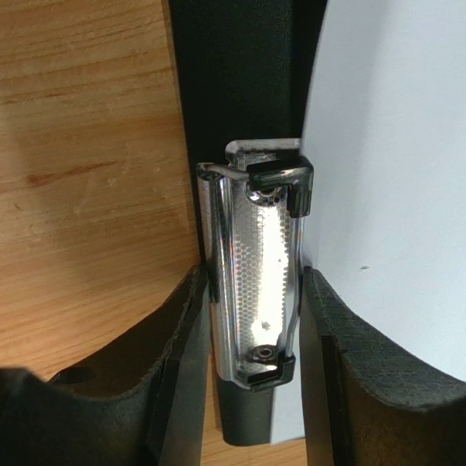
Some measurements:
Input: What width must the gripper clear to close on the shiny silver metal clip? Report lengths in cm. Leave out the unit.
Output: 2.6
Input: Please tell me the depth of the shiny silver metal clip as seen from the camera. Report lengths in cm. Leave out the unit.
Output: 12.8
